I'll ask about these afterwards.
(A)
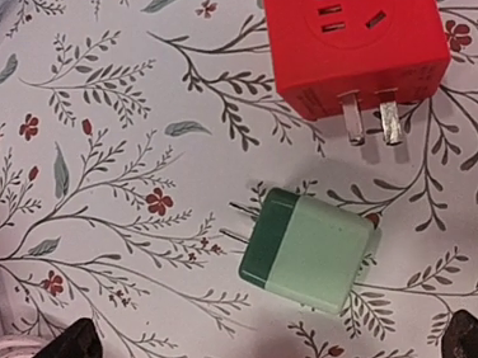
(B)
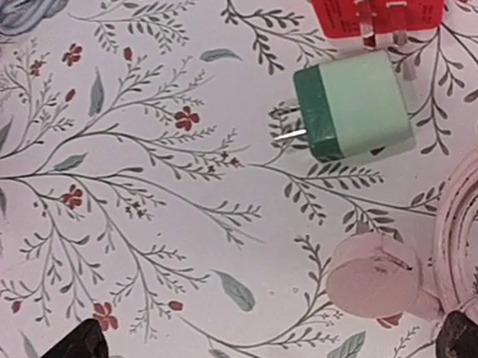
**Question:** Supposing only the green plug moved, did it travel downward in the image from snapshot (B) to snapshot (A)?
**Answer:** yes

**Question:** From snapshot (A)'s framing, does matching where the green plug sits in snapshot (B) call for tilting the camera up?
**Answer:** no

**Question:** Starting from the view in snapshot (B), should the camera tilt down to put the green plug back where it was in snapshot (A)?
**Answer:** no

